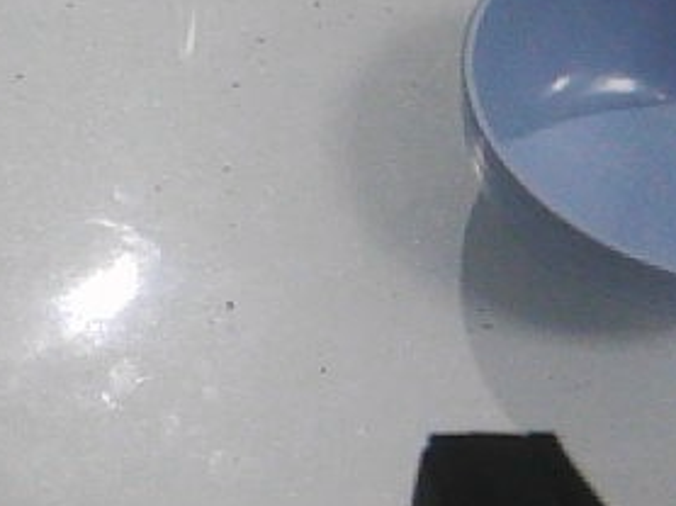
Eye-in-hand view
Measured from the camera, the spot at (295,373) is 0.35 m away.
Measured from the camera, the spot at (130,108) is 0.40 m away.
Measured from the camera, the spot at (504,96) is 0.39 m away.
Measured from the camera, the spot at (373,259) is 0.38 m away.
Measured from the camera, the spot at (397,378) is 0.35 m away.
